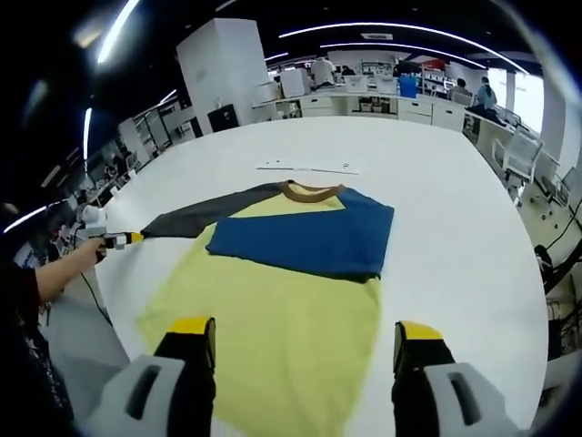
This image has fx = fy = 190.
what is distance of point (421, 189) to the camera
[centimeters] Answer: 34.0 cm
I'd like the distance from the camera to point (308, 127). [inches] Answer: 29.9 in
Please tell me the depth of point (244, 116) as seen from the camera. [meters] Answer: 2.356 m
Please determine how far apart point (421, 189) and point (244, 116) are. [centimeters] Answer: 280.5 cm
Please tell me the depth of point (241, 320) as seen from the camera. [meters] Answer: 0.221 m
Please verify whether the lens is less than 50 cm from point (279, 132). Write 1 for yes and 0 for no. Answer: 0
